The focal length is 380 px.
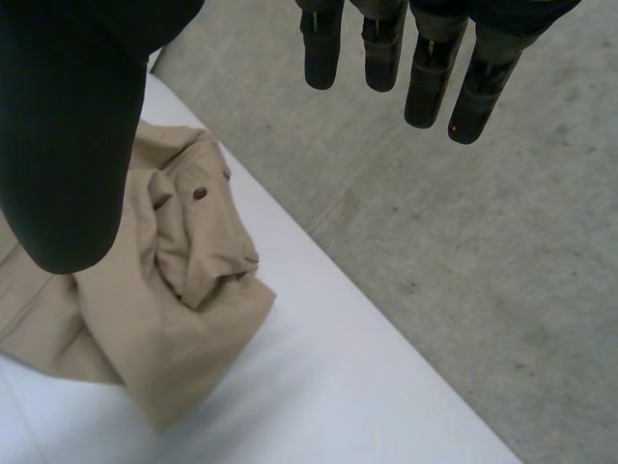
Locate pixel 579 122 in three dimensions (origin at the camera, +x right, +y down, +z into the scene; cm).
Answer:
(38.7, -15.0, 53.1)

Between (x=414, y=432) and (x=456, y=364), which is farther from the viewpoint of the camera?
(x=456, y=364)

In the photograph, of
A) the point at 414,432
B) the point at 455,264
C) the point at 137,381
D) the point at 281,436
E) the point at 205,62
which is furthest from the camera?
the point at 205,62

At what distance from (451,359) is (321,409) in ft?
0.93

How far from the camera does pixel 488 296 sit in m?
0.60

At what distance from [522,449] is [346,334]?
1.083ft

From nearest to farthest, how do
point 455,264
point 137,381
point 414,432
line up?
1. point 137,381
2. point 414,432
3. point 455,264

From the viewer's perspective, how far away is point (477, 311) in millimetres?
607

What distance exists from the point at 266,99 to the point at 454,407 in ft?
2.16

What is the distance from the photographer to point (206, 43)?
845 mm

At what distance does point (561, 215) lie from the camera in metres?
0.55

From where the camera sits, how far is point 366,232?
27.18 inches

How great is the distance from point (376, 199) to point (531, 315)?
303mm

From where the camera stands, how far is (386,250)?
0.67m

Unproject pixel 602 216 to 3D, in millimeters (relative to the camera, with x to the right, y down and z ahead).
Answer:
(413, -18, 524)

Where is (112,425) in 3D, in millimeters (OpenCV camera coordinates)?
(-168, 171, 328)

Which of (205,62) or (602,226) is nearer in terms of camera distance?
(602,226)

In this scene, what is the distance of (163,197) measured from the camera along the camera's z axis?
0.39 meters

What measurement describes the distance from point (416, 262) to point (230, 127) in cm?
48.0

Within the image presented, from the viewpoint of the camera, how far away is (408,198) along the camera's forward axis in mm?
651

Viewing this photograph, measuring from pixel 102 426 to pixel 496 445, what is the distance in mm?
564

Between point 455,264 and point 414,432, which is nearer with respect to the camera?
point 414,432

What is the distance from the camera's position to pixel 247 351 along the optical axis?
0.46 metres
